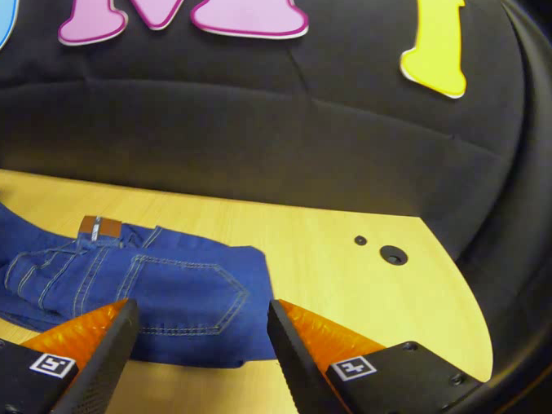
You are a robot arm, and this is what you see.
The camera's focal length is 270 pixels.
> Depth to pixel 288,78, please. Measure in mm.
327
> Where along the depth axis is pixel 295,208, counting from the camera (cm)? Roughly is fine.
52
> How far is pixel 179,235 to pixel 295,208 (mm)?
252
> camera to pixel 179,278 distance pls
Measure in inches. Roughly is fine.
10
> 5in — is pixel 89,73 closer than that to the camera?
No.
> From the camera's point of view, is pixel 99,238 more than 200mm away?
Yes.
